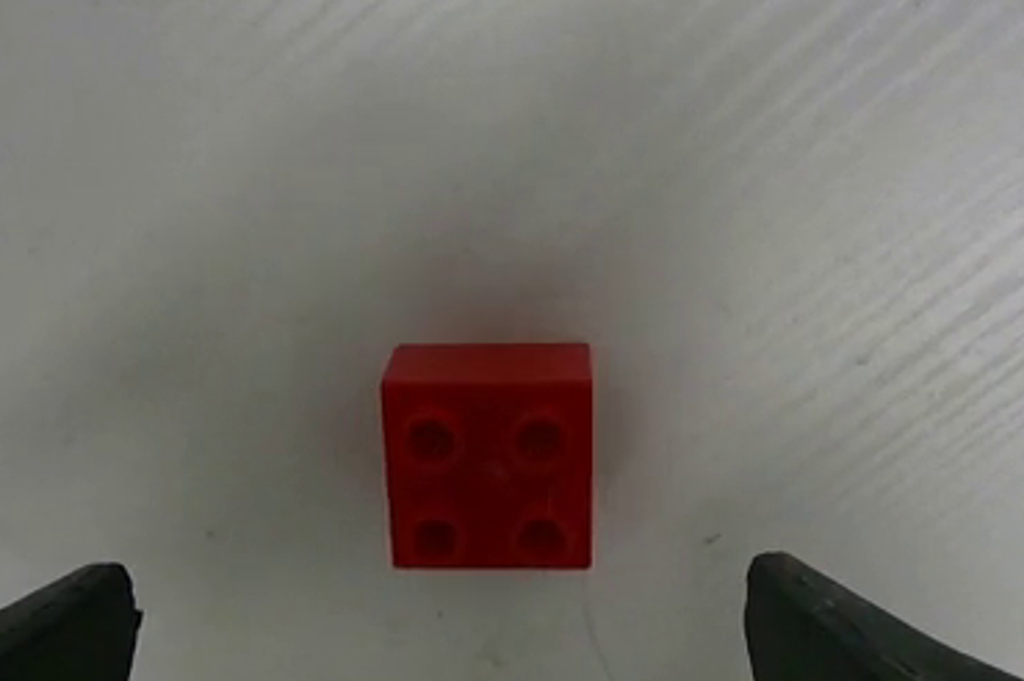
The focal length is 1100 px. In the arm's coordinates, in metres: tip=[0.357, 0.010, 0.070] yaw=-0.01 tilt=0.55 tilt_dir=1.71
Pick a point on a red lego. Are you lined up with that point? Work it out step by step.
Red lego: pixel (485, 419)
Spot straight below the gripper: (454, 522)
Offset right in the image ≈ 0.005 m
Offset up in the image ≈ 0.016 m
Image right, in the arm's axes = (cos(yaw), sin(yaw)) = (cos(-0.01), sin(-0.01)) = (1.000, -0.010)
Image up, in the arm's axes = (-sin(yaw), cos(yaw)) = (0.010, 1.000)
Move = offset right × image right + offset up × image up = 0.005 × (1.000, -0.010) + 0.016 × (0.010, 1.000) = (0.005, 0.016) m
Target = tip + move = (0.357, 0.010) + (0.005, 0.016) = (0.362, 0.026) m
Length of the move = √(0.005² + 0.016²) = 0.017 m
Lined up (within 0.02 m)? 0.017 < 0.02, so yes
